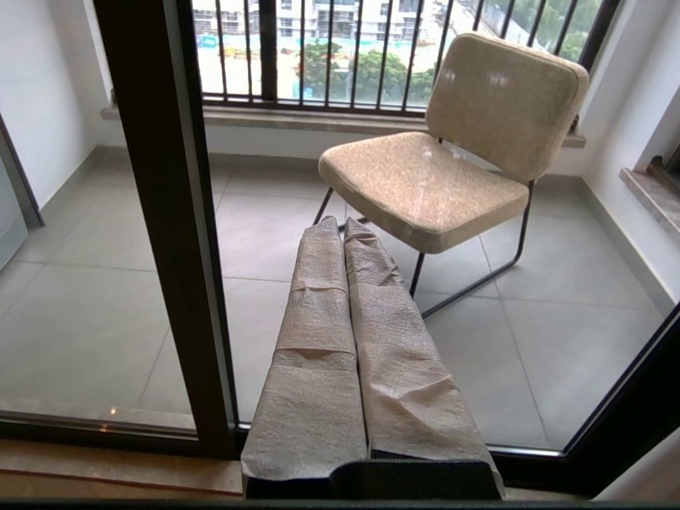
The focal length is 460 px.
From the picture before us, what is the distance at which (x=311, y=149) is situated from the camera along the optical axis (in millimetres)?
2108

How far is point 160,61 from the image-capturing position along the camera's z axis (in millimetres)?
551

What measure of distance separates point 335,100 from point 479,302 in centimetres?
109.6

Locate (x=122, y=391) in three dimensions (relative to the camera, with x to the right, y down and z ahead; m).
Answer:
(-0.623, 0.391, 1.256)

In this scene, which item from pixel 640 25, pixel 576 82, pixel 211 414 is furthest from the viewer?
pixel 640 25

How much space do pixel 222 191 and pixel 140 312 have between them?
0.822 meters

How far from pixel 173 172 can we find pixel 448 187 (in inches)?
40.83

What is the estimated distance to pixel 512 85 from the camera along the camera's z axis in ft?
4.945

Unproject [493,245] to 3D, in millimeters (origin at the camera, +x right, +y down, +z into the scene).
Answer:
(581, -32, 1819)

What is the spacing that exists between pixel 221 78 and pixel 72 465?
163.6cm

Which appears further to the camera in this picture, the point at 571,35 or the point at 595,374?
the point at 571,35

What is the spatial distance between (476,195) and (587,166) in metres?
0.943

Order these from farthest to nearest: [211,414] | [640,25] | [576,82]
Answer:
1. [640,25]
2. [576,82]
3. [211,414]

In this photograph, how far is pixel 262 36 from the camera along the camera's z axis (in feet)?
6.330

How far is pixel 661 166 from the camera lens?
172.0cm

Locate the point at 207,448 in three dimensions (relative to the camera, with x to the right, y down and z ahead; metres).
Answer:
(-0.335, 0.490, 1.121)

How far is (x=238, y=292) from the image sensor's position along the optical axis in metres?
1.591

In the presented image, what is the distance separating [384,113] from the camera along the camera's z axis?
6.801 ft

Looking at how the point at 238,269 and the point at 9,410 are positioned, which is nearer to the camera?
the point at 9,410

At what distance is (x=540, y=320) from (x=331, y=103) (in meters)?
1.249

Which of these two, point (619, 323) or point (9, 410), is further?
point (619, 323)

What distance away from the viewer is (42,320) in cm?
124.3

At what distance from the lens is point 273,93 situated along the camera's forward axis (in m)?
2.086
